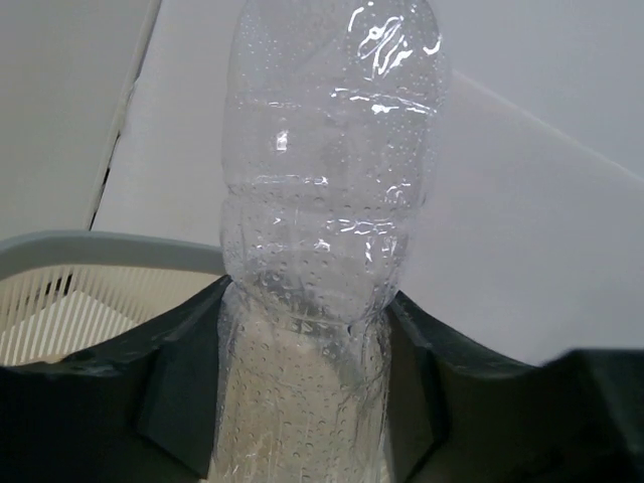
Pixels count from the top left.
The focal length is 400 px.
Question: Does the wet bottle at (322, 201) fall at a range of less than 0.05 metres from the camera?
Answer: no

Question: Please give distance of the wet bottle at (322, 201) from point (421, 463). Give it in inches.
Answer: 2.7

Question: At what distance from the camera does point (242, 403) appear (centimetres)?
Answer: 11.9

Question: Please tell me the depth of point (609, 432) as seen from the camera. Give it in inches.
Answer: 1.3

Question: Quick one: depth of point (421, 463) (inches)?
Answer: 3.2

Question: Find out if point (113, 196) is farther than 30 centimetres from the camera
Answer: yes

